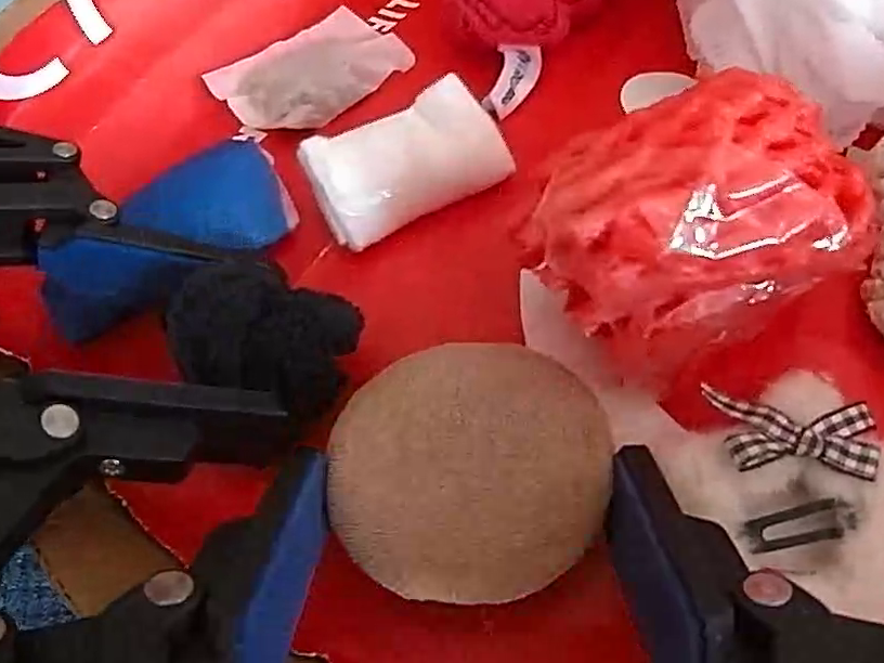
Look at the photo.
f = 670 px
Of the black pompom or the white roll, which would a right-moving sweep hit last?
The white roll
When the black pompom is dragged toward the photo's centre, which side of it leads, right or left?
Right
